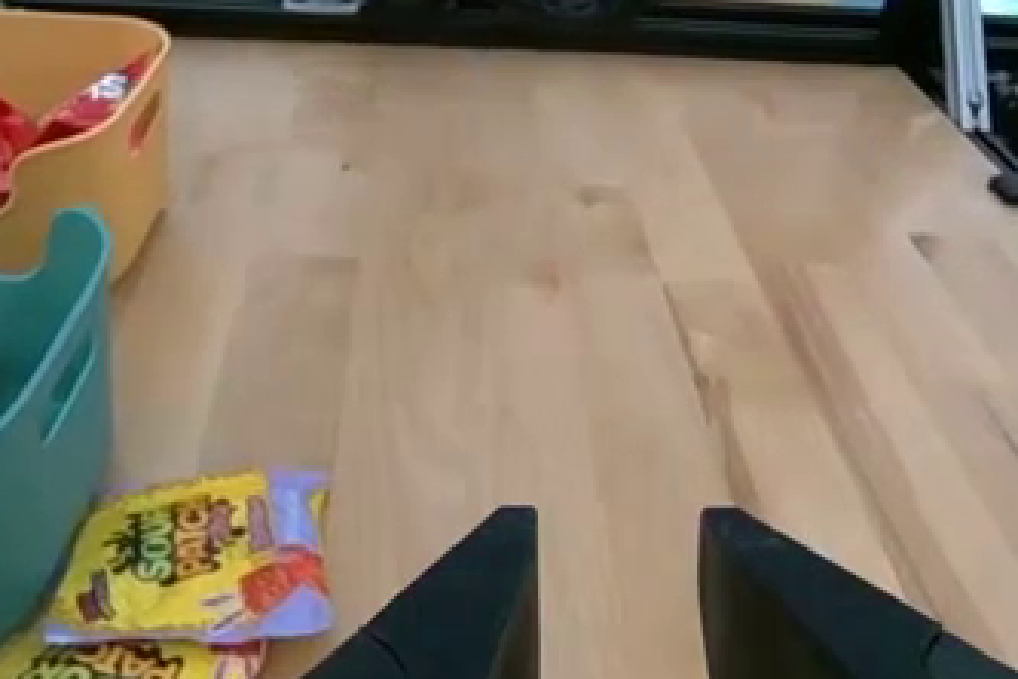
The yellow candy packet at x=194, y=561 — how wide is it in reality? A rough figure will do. 7 centimeters
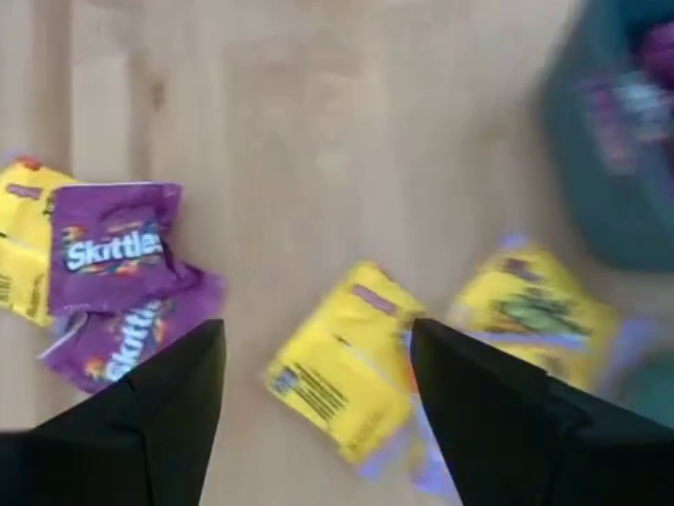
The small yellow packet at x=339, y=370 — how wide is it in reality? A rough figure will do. 8 centimeters
